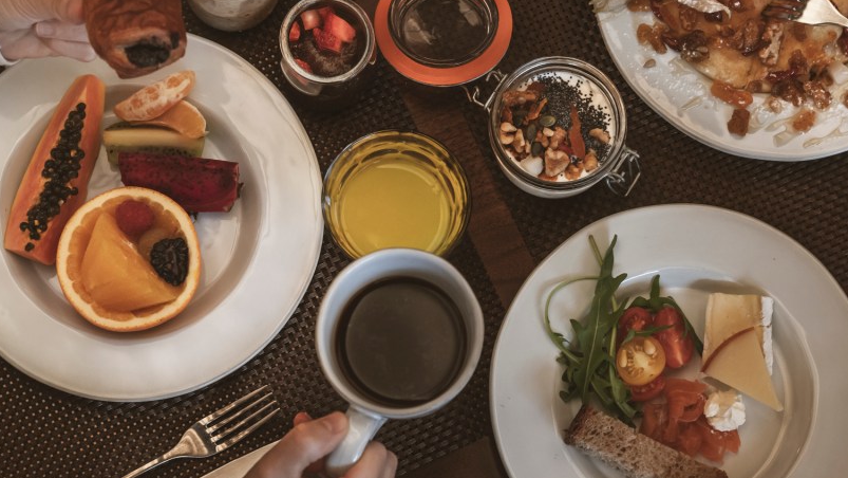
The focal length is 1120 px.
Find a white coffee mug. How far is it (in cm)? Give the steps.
Pixel: (327, 342)
Opposite edges: (334, 474), (427, 253)
Size in the image = √((427 - 334)² + (474 - 253)²) = 240 px
True size ≈ 13.6 cm
Distance = focal length · true size / size in the image = 1120 · 13.6 / 240 = 63.5 cm
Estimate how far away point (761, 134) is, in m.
0.747
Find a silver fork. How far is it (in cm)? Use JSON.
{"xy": [187, 446], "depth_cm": 71.7}
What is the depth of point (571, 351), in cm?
74.3
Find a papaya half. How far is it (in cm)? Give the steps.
Pixel: (58, 172)
Opposite edges: (25, 257), (93, 75)
Size in the image = √((93 - 25)² + (257 - 75)²) = 194 px
True size ≈ 12.2 cm
Distance = focal length · true size / size in the image = 1120 · 12.2 / 194 = 70.4 cm
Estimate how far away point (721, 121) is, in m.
0.748
